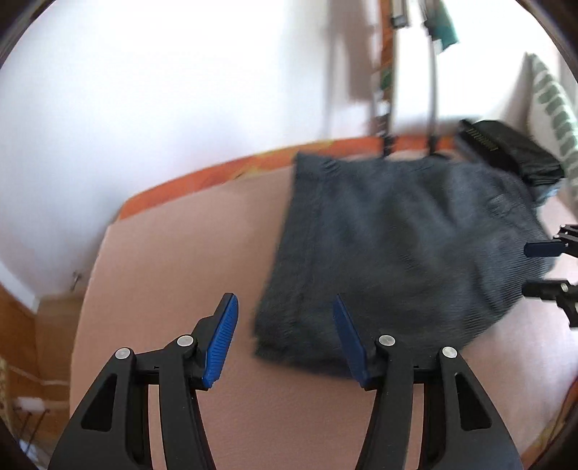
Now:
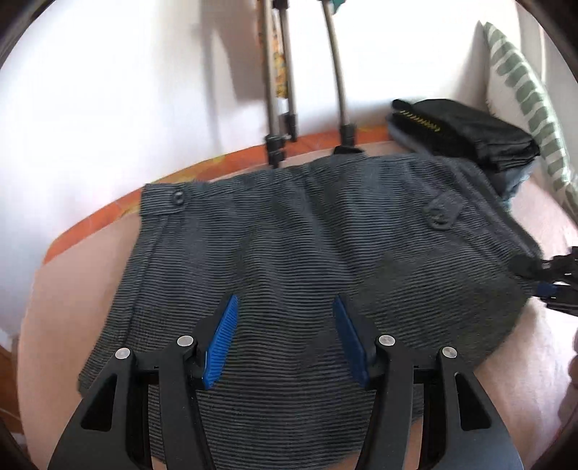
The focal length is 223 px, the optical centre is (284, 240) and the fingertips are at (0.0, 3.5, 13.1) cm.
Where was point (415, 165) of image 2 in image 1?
[483, 173]
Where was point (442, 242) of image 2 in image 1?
[499, 226]
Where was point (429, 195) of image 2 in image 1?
[491, 195]
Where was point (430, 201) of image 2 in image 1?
[491, 199]
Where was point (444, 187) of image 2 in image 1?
[500, 191]
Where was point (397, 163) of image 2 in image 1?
[472, 170]
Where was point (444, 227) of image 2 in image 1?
[499, 217]
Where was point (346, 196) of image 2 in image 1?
[444, 188]
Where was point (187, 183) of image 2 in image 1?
[330, 158]
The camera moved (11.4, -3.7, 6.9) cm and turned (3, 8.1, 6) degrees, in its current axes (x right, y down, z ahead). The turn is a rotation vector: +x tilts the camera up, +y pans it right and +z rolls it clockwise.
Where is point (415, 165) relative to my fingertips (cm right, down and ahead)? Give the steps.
Match in image 1: (483, 173)
Lens distortion: too large to triangulate
Estimated depth ≈ 20.8 cm
Right of the camera ≈ 14.7 cm
Down from the camera ≈ -8.4 cm
From the fingertips = (right, down, depth) - fingertips = (14.7, -8.4, 20.8) - (0.0, 3.5, 13.1) = (14.7, -11.9, 7.7) cm
Between the fingers? no
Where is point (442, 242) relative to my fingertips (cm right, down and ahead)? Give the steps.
Match in image 1: (499, 226)
Lens distortion: too large to triangulate
Estimated depth ≈ 16.4 cm
Right of the camera ≈ 14.3 cm
Down from the camera ≈ 0.1 cm
From the fingertips = (right, down, depth) - fingertips = (14.3, 0.1, 16.4) - (0.0, 3.5, 13.1) = (14.3, -3.4, 3.3) cm
Between the fingers? no
